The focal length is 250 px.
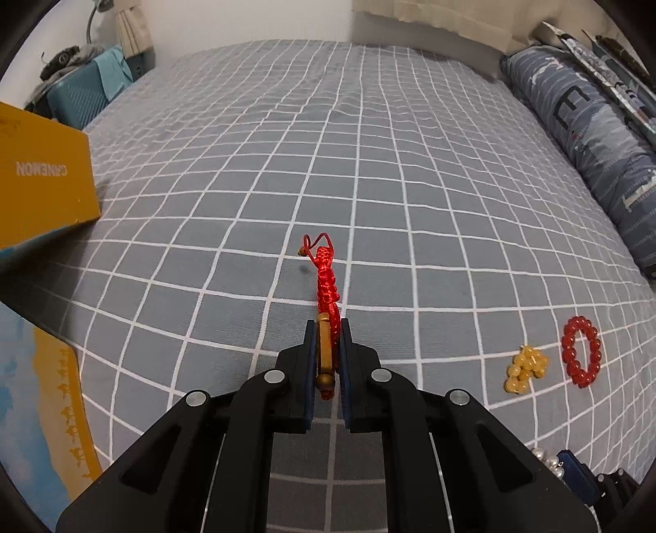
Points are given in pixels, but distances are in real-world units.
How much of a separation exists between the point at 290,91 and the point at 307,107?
108 mm

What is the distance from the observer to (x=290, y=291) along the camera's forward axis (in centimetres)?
16.6

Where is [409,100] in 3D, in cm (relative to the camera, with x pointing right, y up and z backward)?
(17.4, 34.9, -41.6)

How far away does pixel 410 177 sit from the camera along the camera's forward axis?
0.826 ft

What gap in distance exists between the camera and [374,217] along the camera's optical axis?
0.21 meters

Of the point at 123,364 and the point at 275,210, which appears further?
the point at 275,210

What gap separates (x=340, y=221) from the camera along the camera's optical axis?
0.679ft

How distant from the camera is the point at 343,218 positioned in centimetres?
20.9

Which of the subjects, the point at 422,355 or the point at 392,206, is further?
the point at 392,206

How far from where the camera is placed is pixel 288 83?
447 millimetres

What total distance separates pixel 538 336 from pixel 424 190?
0.18 metres

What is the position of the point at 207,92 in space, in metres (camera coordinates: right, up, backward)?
(-0.280, 0.419, -0.439)

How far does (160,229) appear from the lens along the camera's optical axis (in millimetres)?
195

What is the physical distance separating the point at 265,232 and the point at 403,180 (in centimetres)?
15.5

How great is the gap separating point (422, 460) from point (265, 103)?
49.1 cm

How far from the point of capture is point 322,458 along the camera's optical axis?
10.7 cm

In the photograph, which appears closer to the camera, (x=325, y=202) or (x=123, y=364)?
(x=123, y=364)
